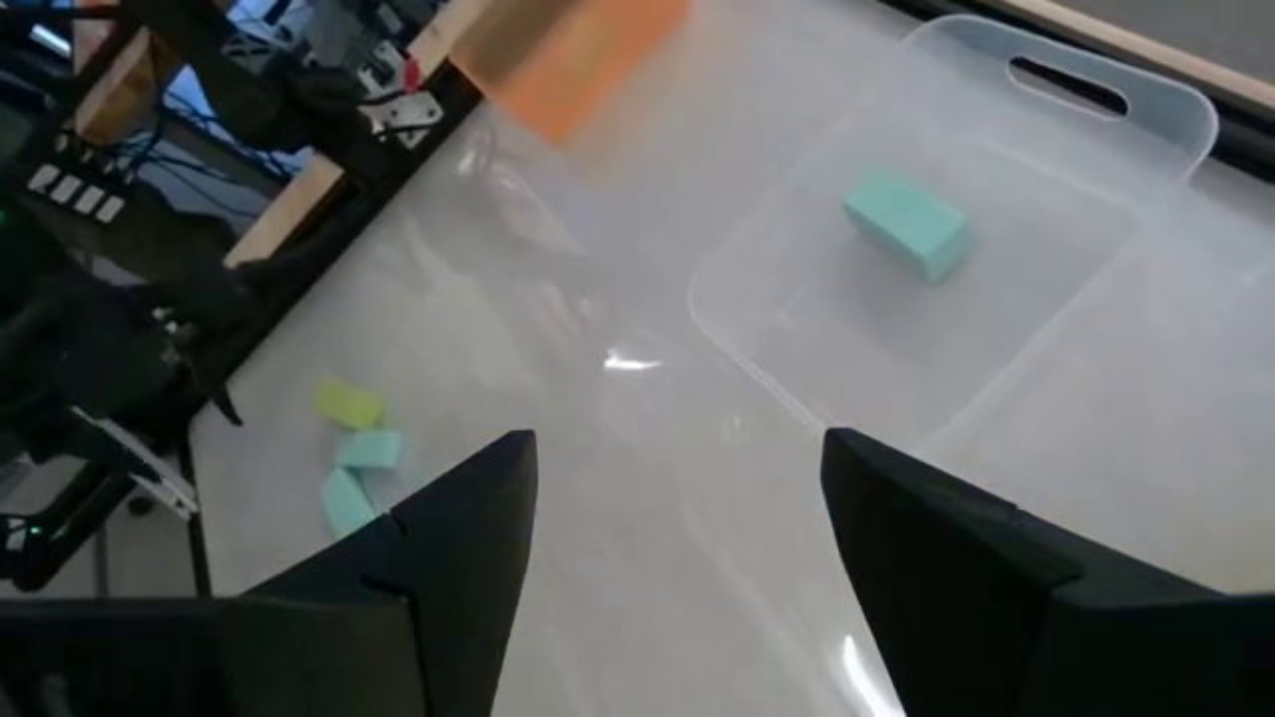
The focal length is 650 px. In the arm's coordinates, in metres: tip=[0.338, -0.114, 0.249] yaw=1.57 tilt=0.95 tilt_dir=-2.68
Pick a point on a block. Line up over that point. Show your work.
Block: at (919, 228)
Going straight down, the gripper lands at: (940, 596)
Error right in the image ≈ 0.029 m, after correcting for the viewing angle (in raw pixels, the point is left of the landing spot)
Error up in the image ≈ 0.171 m
Image right, in the arm's axes = (cos(yaw), sin(yaw)) = (cos(1.57), sin(1.57)) = (0.001, 1.000)
Image up, in the arm's axes = (-sin(yaw), cos(yaw)) = (-1.000, 0.001)
Move = error right · image right + error up · image up = 0.029 · (0.001, 1.000) + 0.171 · (-1.000, 0.001) = (-0.171, 0.029) m
Goal = tip + move = (0.338, -0.114) + (-0.171, 0.029) = (0.167, -0.085) m
Distance to move = √((-0.171)² + 0.029²) = 0.173 m
Already lined up (within 0.02 m)? 0.173 ≥ 0.02, so no
